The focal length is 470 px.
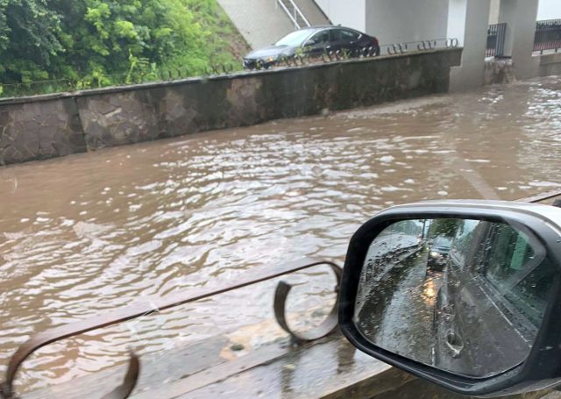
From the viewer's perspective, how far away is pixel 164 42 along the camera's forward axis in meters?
15.6

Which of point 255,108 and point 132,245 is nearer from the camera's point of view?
point 132,245

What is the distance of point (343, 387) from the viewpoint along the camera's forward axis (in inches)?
81.8

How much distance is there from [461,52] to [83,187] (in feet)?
40.4

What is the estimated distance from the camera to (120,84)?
9.95 metres

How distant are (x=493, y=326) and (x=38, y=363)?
132 inches

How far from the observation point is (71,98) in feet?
29.6

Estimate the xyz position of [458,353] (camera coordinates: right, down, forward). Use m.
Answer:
(0.55, 0.48, 1.46)

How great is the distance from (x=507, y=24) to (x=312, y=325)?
1729cm

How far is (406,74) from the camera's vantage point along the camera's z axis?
13359 millimetres

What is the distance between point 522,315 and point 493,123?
10.3 metres

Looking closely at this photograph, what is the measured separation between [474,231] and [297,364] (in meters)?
1.14

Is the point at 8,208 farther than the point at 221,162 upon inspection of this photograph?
No

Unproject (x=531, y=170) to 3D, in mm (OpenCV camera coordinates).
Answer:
(3864, -445, 7219)

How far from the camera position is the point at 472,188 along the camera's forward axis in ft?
21.5

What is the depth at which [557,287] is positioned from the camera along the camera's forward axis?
1063mm

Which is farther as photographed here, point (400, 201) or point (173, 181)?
point (173, 181)

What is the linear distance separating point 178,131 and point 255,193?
421 cm

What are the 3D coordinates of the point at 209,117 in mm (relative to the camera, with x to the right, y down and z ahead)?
(-1593, -1860, 10594)

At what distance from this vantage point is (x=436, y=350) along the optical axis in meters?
1.53

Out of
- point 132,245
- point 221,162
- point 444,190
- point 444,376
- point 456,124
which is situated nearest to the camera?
point 444,376

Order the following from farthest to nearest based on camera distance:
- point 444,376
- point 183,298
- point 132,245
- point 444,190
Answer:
point 444,190, point 132,245, point 183,298, point 444,376

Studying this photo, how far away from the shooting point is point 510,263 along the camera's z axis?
1384 mm
